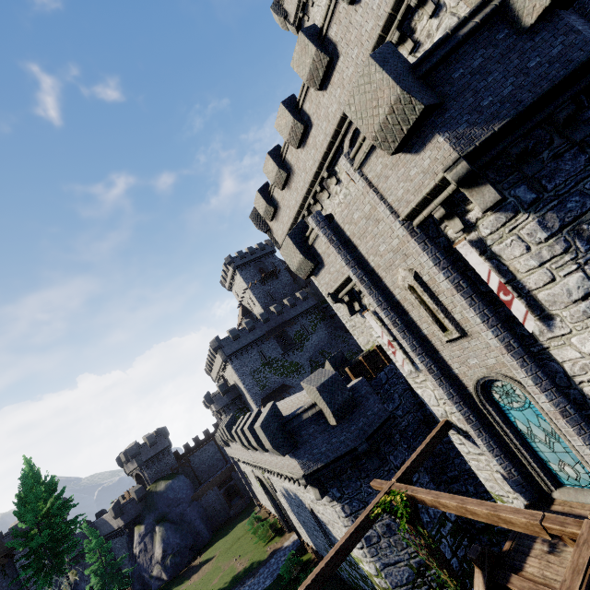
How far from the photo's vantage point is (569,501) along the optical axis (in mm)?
8562

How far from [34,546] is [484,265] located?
39630 mm

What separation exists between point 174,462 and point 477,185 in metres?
58.7

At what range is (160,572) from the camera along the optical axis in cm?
3803

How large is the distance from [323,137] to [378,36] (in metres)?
4.41

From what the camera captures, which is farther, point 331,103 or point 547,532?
point 331,103

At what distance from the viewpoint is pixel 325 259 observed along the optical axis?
1219 cm

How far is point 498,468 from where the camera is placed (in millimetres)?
9641

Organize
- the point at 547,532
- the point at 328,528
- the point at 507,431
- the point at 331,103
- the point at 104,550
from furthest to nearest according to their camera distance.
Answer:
the point at 104,550 → the point at 328,528 → the point at 331,103 → the point at 507,431 → the point at 547,532

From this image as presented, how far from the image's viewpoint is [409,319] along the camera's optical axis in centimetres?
1060

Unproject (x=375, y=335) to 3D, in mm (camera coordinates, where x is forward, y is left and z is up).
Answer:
(12703, -3474, -1727)

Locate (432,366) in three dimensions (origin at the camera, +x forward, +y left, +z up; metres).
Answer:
(10.20, -4.77, -2.47)

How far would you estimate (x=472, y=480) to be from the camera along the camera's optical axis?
13852mm

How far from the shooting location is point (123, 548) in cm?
4538

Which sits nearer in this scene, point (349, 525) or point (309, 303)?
point (349, 525)

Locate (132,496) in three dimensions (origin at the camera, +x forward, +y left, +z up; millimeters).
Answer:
(44062, 24303, -30086)

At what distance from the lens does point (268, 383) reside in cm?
4728

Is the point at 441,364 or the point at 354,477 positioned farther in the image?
the point at 354,477

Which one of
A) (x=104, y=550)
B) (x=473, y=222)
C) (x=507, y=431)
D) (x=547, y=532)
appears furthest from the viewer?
(x=104, y=550)

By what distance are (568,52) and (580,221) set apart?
353cm

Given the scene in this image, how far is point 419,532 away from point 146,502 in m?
49.3

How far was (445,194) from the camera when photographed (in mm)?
7414

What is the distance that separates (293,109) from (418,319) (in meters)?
11.8
